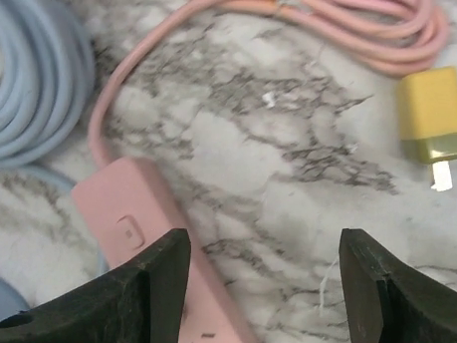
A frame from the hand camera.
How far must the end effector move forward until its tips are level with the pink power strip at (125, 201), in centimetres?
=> Estimated 6.2 cm.
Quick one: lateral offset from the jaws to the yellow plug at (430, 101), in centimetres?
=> 7.7 cm right or so.
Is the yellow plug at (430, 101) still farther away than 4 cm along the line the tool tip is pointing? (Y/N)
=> Y
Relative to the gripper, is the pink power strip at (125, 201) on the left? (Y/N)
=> Y
